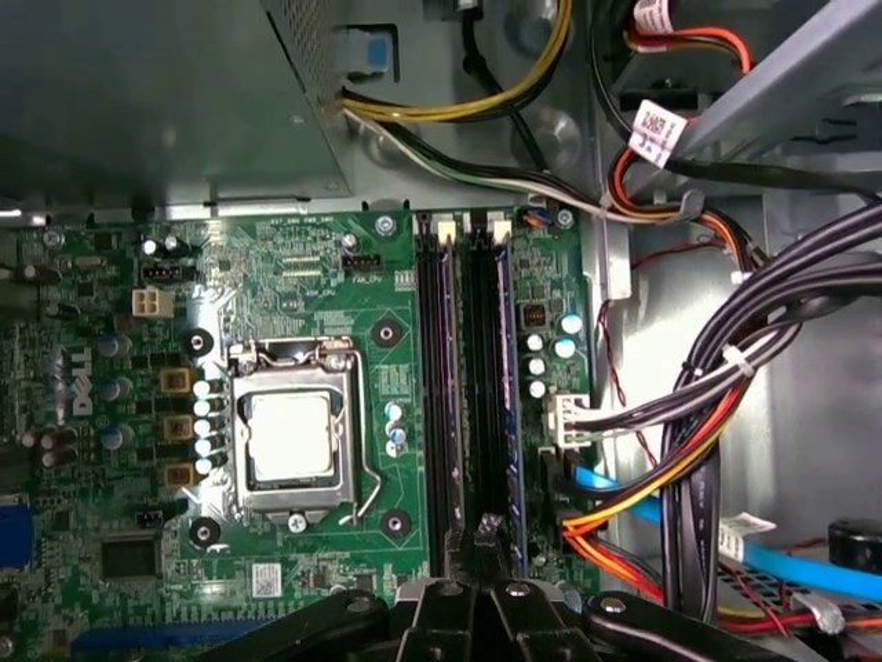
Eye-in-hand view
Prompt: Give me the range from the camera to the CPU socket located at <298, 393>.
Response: 8.3in

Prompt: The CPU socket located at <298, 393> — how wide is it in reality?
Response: 1.9in

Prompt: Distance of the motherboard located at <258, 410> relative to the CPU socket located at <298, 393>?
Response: 0.6in

